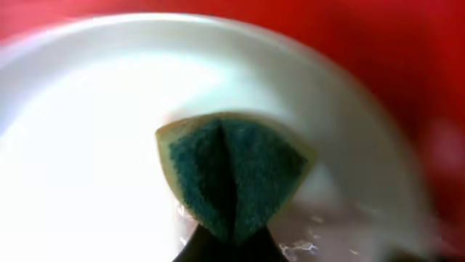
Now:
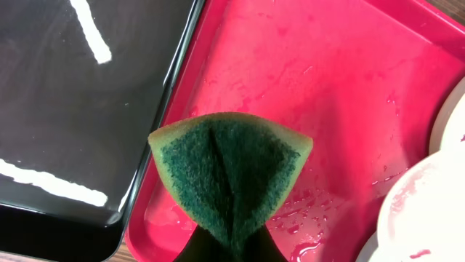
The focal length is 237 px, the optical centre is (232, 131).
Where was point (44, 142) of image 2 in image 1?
out of view
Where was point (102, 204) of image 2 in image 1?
out of view
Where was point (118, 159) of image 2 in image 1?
out of view
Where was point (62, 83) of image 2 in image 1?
out of view
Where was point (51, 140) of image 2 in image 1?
out of view
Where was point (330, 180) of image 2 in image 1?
out of view
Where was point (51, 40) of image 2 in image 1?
out of view
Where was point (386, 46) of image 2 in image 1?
out of view
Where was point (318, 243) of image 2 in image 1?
out of view
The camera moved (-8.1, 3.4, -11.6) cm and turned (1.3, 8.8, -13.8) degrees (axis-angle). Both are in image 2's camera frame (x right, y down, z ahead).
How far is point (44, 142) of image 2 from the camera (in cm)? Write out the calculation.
In image 1: out of view, so can't triangulate
Depth ≈ 18.0 cm
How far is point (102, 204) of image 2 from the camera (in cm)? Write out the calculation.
In image 1: out of view, so can't triangulate
Depth ≈ 19.7 cm
